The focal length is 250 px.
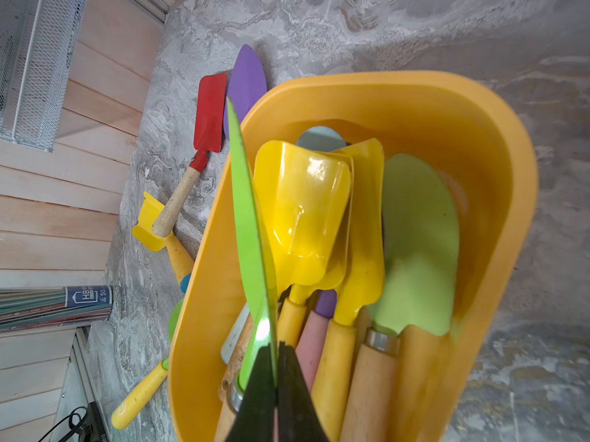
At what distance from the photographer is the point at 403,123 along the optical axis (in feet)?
0.46

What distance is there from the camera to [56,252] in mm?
507

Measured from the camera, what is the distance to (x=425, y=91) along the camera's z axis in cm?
10.9

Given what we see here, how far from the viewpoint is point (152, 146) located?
0.44 metres

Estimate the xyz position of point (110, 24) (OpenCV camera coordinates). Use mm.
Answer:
(-387, -385, 486)

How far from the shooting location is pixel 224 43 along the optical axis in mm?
333

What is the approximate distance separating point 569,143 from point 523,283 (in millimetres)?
66

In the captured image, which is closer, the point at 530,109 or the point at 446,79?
the point at 446,79

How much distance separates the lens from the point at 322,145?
16.2 centimetres

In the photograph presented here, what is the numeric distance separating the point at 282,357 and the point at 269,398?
1.7cm

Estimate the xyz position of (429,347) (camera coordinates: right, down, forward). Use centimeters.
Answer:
(7.2, 6.4, 14.0)

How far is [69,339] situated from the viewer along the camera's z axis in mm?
563

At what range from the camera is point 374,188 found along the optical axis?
12.7 cm

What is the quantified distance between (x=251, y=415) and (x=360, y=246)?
9.3 cm

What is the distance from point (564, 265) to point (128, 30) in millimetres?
746

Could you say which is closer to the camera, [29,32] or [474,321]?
[474,321]

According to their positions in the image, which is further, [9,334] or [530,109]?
[9,334]
